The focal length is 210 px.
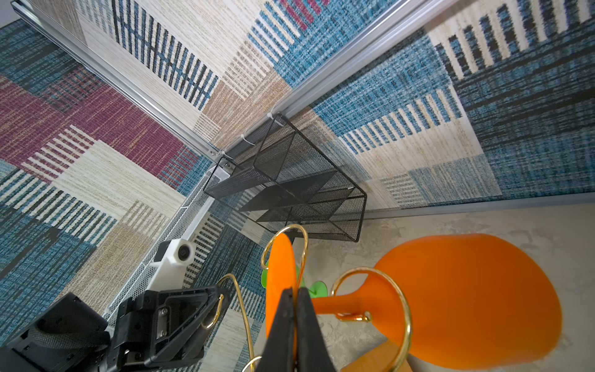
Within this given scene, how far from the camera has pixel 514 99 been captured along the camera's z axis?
0.937 feet

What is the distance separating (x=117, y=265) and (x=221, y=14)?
0.603 m

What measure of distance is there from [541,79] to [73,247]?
2.970 ft

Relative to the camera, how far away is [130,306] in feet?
0.748

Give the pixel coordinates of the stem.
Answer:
[328,306]

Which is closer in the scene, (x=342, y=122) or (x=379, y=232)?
(x=342, y=122)

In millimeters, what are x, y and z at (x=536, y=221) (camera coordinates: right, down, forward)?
(395, 58, 341)

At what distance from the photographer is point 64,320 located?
22.5cm

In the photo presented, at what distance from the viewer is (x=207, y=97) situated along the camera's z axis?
51.3cm

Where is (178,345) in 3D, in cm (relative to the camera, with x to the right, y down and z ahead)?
(-12.1, 15.8, 21.9)

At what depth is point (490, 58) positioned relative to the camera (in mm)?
263

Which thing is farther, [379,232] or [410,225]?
[379,232]

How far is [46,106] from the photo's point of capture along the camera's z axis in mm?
508

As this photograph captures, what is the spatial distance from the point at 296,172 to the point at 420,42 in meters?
0.421

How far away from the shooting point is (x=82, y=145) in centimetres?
53.7

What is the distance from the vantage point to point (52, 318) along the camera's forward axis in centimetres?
21.7

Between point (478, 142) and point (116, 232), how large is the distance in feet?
2.700
